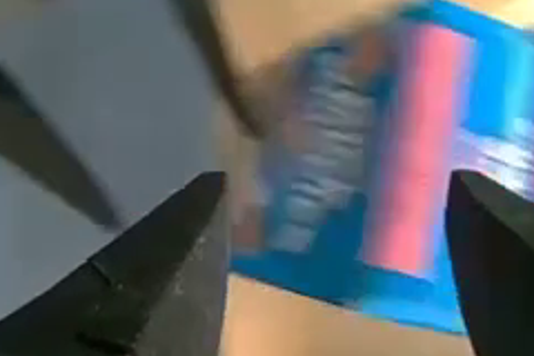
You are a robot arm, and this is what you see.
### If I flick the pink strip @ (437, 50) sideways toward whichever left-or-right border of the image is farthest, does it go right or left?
left

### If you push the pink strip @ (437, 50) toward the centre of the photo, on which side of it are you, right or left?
right

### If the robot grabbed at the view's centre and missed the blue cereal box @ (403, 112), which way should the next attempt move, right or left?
right

